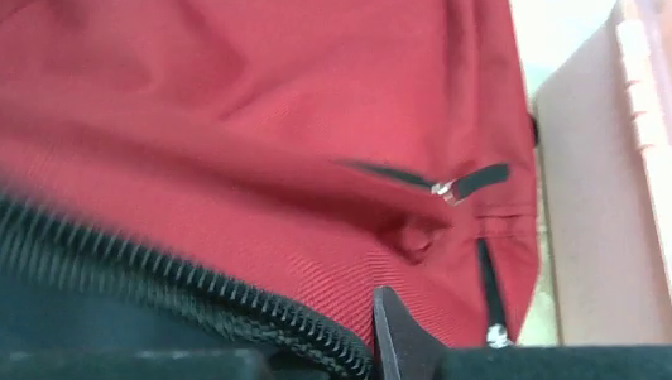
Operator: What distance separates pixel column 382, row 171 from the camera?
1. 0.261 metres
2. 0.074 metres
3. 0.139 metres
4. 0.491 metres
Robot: 1.
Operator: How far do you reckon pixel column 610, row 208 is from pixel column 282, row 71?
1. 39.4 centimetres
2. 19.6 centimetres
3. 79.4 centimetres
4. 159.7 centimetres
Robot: 2.
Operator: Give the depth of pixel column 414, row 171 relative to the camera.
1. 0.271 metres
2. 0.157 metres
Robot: 1.
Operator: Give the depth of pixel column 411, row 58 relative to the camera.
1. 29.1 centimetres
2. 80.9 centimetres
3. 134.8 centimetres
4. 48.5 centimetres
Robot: 1.
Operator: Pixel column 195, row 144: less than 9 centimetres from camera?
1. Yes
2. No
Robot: 2.
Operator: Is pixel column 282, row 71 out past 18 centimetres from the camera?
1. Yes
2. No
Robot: 1.
